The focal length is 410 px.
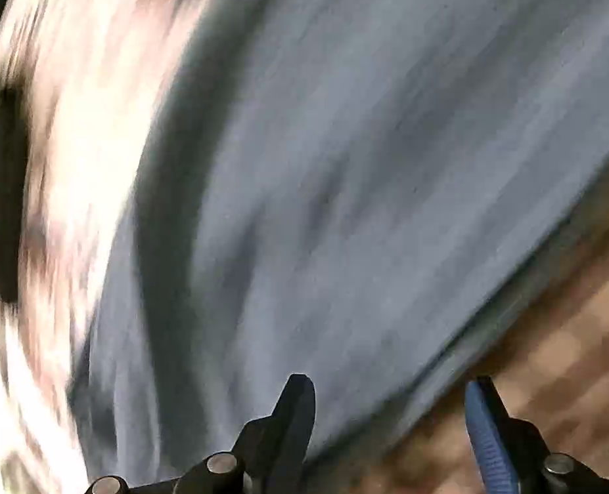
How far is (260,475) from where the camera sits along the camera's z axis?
7.6cm

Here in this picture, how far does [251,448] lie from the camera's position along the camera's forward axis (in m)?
0.086

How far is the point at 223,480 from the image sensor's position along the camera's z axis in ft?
0.240

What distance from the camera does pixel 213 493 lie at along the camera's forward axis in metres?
0.068

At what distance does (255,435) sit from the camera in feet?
0.297
